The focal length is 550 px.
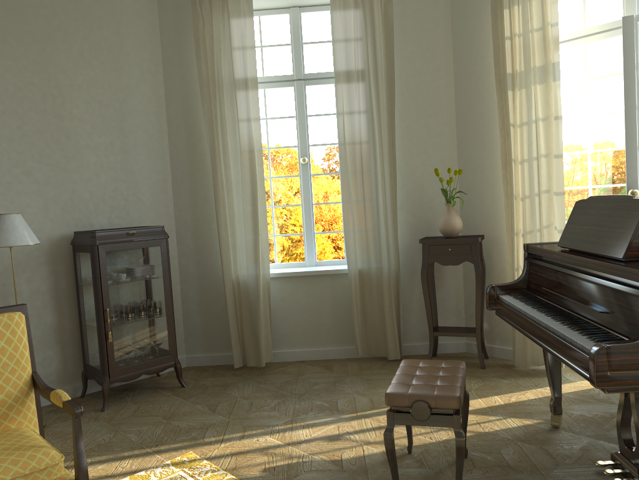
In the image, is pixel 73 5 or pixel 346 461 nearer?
pixel 346 461

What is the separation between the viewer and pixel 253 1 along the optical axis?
5172 mm

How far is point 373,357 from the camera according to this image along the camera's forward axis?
17.2 ft

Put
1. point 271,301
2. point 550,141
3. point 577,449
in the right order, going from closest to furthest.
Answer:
point 577,449 → point 550,141 → point 271,301

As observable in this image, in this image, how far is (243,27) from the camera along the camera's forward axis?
491 cm

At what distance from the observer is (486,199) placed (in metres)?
4.95

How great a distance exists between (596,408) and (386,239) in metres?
2.13

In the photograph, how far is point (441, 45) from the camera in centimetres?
506

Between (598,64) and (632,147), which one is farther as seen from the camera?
(598,64)

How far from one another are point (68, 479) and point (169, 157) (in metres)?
3.43

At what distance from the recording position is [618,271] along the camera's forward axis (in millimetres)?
2304

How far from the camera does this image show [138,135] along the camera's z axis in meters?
5.01

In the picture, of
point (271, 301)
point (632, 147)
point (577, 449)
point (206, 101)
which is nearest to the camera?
point (577, 449)

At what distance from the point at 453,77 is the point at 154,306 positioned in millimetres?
3332

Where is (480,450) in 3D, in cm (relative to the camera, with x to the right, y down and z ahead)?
(93, 122, 321)

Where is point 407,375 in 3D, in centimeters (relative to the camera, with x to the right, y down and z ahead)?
(46, 71, 289)

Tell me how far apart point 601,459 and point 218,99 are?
3.99m

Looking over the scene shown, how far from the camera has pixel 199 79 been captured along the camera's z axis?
16.4ft

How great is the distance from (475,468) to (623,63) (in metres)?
3.04

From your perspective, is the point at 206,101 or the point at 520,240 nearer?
the point at 520,240

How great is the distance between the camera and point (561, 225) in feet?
14.1

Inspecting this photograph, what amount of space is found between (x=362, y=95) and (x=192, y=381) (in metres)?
2.95

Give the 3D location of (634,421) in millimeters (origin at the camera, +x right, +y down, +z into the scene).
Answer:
(1554, 893, 2726)
